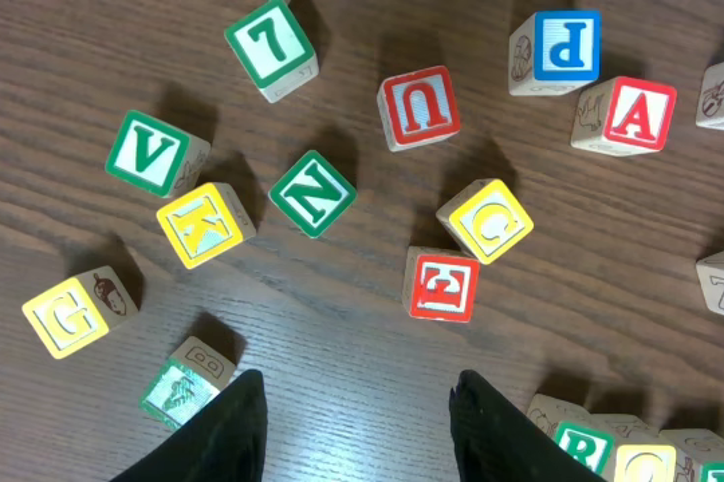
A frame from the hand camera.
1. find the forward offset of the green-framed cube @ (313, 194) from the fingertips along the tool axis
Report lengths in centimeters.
11.3 cm
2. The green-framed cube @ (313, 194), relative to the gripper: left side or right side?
Left
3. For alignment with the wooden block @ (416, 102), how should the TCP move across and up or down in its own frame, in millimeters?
27 mm right and 43 mm up
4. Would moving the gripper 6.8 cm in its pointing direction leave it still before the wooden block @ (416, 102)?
Yes
